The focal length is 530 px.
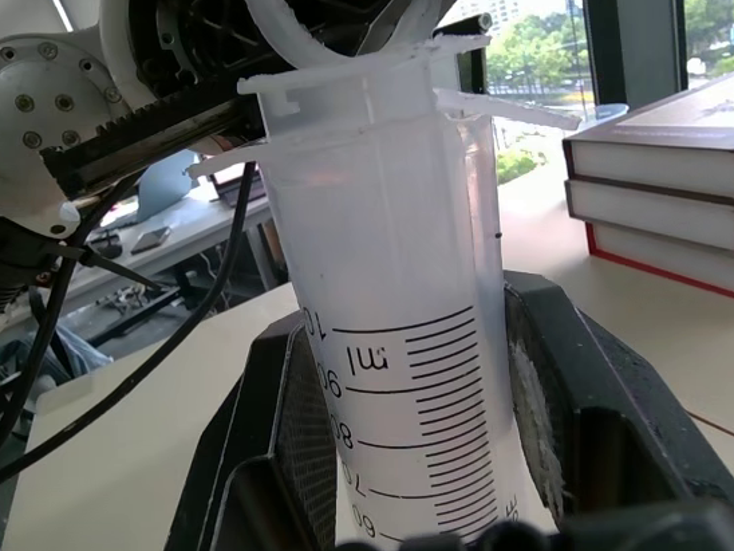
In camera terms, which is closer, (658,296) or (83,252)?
(83,252)

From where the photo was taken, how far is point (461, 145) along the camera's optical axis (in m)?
0.071

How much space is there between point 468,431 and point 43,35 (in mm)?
184

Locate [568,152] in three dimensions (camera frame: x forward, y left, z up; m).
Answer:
(0.489, -0.185, 0.113)

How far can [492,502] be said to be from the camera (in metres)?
0.087

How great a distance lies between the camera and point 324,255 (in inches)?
2.90

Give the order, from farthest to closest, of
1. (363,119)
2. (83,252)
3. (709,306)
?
(709,306) → (83,252) → (363,119)

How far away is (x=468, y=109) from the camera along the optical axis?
0.071m

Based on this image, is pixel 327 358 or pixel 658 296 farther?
pixel 658 296

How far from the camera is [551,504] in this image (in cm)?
7.0

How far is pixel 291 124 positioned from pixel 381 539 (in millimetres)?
68

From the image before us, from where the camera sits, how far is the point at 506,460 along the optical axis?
8.7 centimetres

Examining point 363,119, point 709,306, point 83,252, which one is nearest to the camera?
point 363,119

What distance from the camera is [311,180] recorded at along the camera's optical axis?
7.0 centimetres

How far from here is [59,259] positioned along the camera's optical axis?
0.221m

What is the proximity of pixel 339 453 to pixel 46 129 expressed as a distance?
155 mm

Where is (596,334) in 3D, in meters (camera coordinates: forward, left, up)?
(0.071, -0.031, -0.008)

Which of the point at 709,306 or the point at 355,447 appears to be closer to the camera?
the point at 355,447

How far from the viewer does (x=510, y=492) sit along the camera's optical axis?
89 mm

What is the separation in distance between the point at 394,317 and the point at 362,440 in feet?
0.074

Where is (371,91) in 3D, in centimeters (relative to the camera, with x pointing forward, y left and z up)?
(6.7, -0.1, 2.3)

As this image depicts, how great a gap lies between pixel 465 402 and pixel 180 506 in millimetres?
42

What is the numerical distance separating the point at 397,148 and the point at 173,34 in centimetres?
7.8
